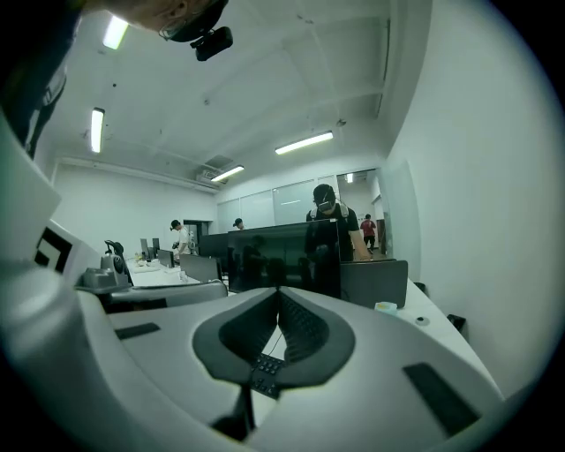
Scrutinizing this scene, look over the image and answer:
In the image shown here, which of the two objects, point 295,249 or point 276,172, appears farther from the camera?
point 276,172

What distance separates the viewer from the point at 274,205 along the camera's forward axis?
3.381 metres

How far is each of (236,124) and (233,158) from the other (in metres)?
1.413

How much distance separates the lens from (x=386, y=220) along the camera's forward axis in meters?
2.280

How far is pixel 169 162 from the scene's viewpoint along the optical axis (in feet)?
9.841

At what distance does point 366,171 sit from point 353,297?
2.819m

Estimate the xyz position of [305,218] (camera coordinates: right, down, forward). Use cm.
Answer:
(50.2, -12.9, 301.8)

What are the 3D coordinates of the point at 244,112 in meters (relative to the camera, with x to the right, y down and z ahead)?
(-0.742, -2.178, 2.101)

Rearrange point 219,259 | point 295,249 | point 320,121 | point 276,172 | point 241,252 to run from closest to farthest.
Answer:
point 295,249 → point 241,252 → point 219,259 → point 320,121 → point 276,172

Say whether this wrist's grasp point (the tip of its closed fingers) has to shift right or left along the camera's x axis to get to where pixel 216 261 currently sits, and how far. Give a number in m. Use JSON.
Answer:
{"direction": "left", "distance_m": 0.527}

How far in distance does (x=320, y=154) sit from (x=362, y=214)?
173.6cm

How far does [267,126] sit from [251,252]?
117.64 inches

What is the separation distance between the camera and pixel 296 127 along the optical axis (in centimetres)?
265.9

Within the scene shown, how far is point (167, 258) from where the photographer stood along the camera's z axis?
158.3 centimetres

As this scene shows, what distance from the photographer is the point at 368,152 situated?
7.688 feet

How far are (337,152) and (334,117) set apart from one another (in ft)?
2.513

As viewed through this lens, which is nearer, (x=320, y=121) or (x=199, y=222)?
(x=320, y=121)

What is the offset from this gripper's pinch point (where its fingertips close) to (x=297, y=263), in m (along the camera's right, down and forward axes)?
(0.071, 0.118, 0.455)

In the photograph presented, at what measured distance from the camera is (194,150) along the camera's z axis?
2913 millimetres

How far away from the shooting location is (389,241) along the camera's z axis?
224.3 cm

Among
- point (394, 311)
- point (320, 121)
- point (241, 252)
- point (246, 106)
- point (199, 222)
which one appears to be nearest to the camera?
point (394, 311)

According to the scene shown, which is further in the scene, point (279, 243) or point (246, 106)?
point (246, 106)

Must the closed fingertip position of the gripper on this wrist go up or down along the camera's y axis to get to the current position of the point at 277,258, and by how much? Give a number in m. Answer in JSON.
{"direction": "down", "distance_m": 0.105}

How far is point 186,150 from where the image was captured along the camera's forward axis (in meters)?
2.821

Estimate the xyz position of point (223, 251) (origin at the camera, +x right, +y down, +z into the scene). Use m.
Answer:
(-0.539, 0.246, 1.141)

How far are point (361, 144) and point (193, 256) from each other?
352.0cm

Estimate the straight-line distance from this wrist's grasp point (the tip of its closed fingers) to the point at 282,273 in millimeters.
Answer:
509
